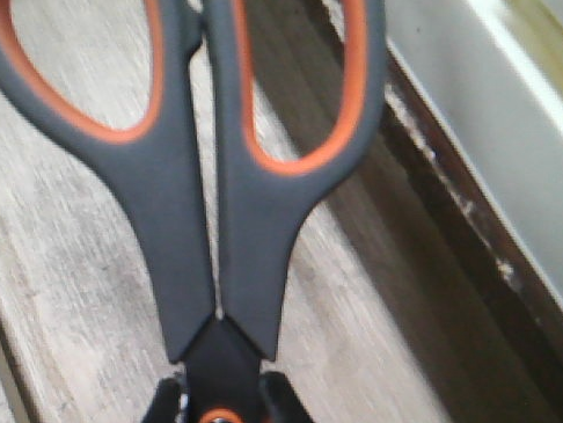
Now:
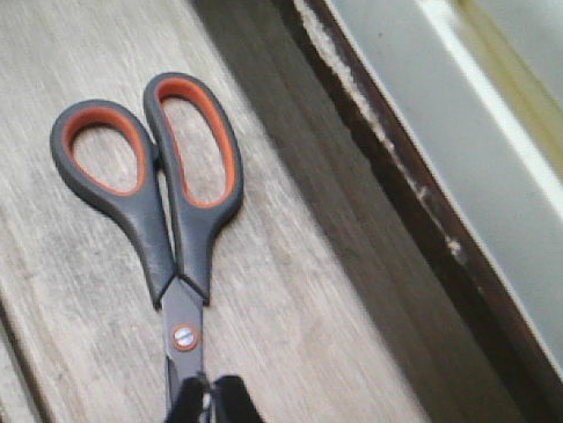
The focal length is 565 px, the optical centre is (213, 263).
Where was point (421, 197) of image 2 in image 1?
[466, 213]
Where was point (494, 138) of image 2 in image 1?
[556, 147]
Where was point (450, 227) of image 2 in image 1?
[500, 247]
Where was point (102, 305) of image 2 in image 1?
[110, 326]
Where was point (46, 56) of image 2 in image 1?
[53, 57]
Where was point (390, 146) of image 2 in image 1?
[431, 155]
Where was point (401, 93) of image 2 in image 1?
[443, 94]
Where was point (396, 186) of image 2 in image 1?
[438, 199]
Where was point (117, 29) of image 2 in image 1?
[128, 27]
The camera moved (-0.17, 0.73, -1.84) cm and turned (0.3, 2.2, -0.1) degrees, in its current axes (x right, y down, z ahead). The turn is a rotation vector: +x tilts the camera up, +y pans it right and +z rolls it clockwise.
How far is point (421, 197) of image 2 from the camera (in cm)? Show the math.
In image 1: (466, 213)
Lens distortion: small
Without the rotation = (466, 213) rotated by (-0.3, -2.2, 0.1) degrees = (440, 217)
Shift in y = 217 - 197 = 20 px
Pixels from centre = 217 - 263 = -46 px
Depth = (focal length × move down - pixels from centre × move ahead) / shift = (565 × 0.73 - (-46) × (-1.84)) / 20 = (412.45 - 84.64) / 20 = 327.81 / 20 = 16.4 cm
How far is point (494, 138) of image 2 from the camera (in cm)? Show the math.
In image 1: (556, 147)
Lens distortion: small
Without the rotation = (556, 147) rotated by (-0.3, -2.2, 0.1) degrees = (527, 153)
Shift in x = 527 - 494 = 33 px
Pixels from centre = 527 - 213 = 314 px
Depth = (focal length × move right - pixels from centre × move ahead) / shift = (565 × (-0.17) - 314 × (-1.84)) / 33 = (-96.05 - (-577.76)) / 33 = 481.71 / 33 = 14.6 cm
